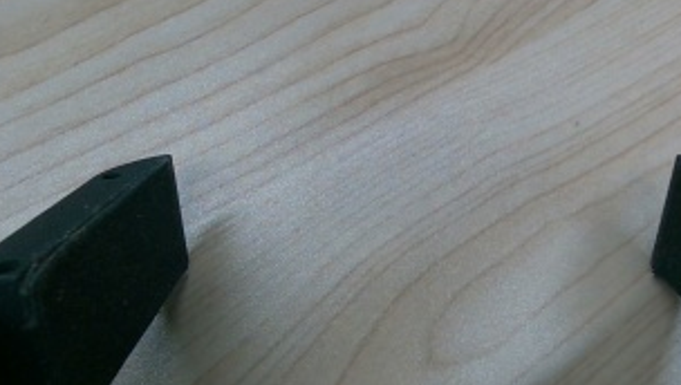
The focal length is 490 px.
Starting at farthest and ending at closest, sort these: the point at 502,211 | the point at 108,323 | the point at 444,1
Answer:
1. the point at 444,1
2. the point at 502,211
3. the point at 108,323

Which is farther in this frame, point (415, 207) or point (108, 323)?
point (415, 207)

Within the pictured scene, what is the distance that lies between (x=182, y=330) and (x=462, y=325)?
0.05 m

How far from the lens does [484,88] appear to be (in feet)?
0.36

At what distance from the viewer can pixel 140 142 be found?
0.11 metres

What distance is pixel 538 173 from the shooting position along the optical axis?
3.95 inches

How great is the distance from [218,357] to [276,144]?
0.04m

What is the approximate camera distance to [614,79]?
0.11 m

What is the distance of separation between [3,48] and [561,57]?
135 millimetres

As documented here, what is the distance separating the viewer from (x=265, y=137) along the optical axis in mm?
109

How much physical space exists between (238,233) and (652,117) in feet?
0.31

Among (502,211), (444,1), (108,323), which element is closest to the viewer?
(108,323)

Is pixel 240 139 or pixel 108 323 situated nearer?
pixel 108 323

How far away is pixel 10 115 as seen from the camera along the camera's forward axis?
11.5 centimetres

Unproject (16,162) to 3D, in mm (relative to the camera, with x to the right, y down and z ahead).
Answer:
(-70, -7, 111)

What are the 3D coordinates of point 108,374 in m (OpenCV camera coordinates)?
(-0.031, 0.025, 0.069)

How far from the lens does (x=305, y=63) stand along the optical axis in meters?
0.12

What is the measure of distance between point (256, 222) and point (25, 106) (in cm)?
6.2

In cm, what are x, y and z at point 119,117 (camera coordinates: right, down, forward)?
(-5.0, -1.7, 11.3)

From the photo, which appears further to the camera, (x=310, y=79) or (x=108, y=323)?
(x=310, y=79)

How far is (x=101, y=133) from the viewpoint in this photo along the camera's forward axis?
0.367 feet

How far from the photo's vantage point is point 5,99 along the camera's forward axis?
117 mm

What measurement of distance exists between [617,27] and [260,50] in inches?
3.44
